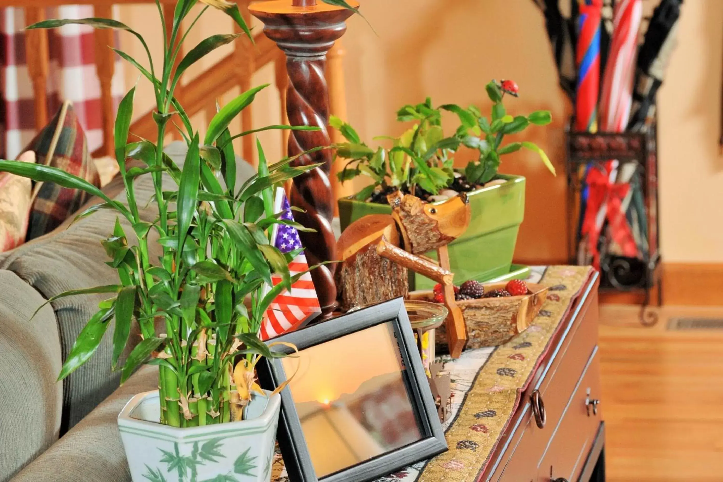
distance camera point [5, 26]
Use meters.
approx. 3.87m

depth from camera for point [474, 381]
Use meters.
approx. 1.79m

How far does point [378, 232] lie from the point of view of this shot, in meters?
approx. 1.80m

